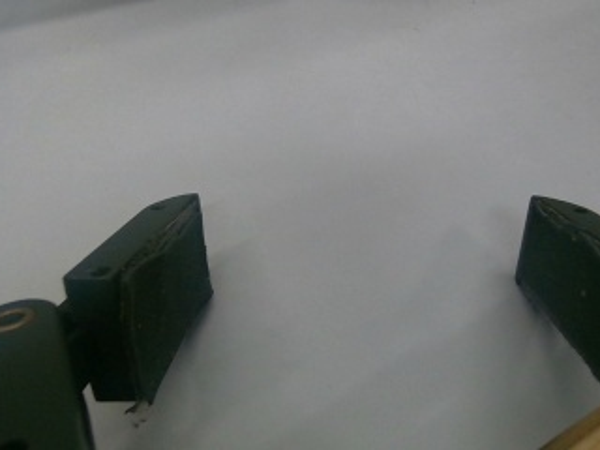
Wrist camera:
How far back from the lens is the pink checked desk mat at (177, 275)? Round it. I don't see the pink checked desk mat anywhere in the frame.
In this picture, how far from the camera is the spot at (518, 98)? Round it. I'd say 14 cm.
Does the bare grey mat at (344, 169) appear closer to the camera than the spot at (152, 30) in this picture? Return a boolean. True
